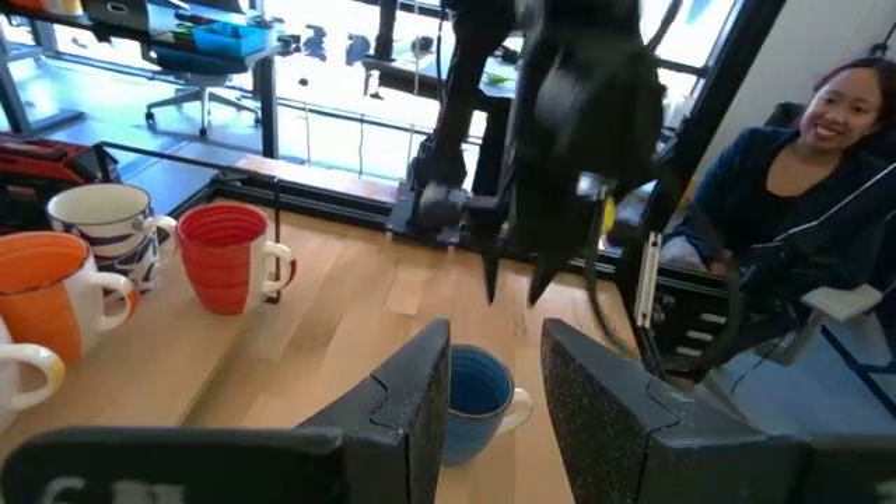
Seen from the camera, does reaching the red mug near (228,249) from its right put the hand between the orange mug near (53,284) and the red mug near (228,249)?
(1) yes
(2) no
2
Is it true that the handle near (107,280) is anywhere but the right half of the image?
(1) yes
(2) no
1
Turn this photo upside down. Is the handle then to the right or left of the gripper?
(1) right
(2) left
1
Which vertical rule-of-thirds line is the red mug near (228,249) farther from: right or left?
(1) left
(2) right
2
